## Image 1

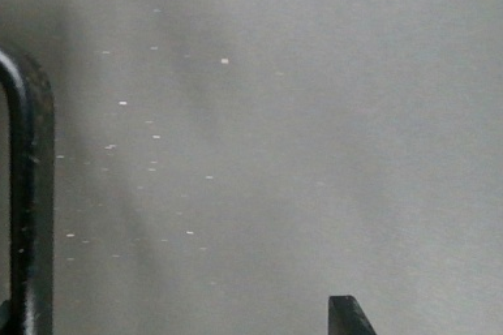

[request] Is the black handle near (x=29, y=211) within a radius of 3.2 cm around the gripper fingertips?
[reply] no
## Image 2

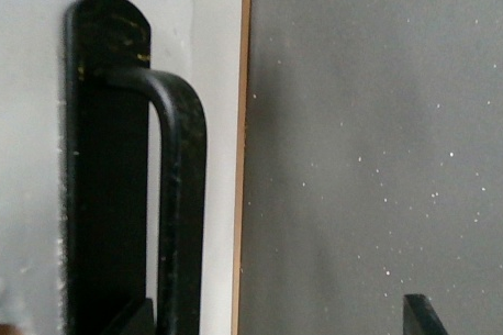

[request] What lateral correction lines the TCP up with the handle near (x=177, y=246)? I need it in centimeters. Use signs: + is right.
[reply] -2.8
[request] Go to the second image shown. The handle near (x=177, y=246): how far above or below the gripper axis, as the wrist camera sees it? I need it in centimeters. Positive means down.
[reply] -4.1
